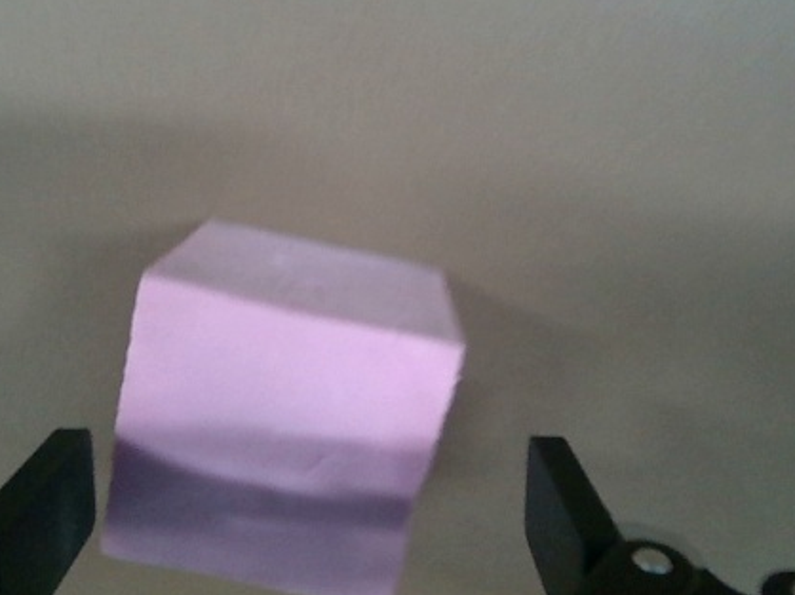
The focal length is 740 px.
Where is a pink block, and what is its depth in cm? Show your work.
Position in the image: (290, 375)
Edge pixels: (124, 379), (434, 448)
Size in the image = √((434 − 124)² + (448 − 379)²) = 318 px
Real size ≈ 6.2 cm
Depth = focal length × real size ÷ size in the image = 740 × 6.2 ÷ 318 = 14.4 cm
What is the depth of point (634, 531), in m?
0.213
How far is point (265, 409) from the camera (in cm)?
14.3
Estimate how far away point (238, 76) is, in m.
0.187
